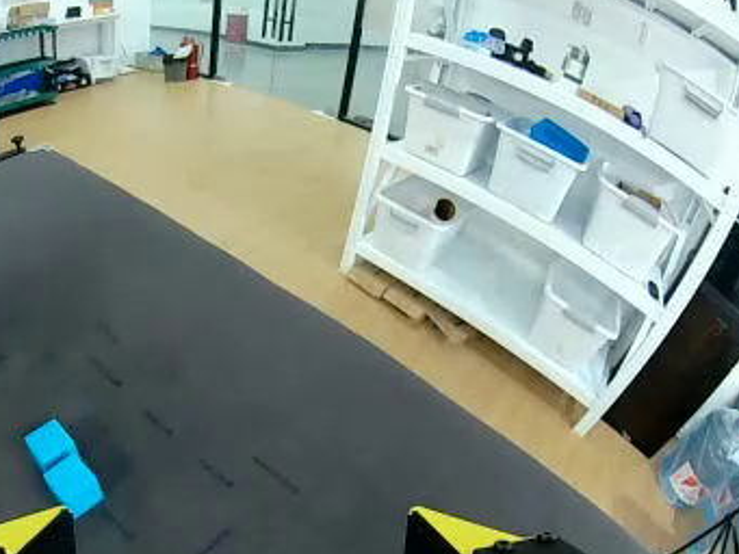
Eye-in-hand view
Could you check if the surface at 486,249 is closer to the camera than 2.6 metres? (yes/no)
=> Yes
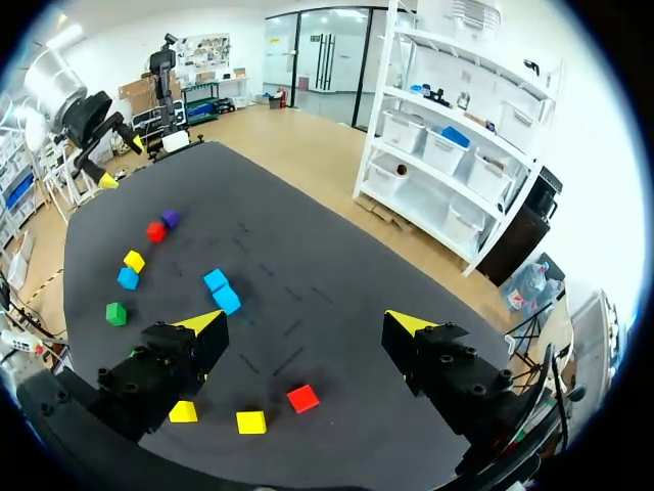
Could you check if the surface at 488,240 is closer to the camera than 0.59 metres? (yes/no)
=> No
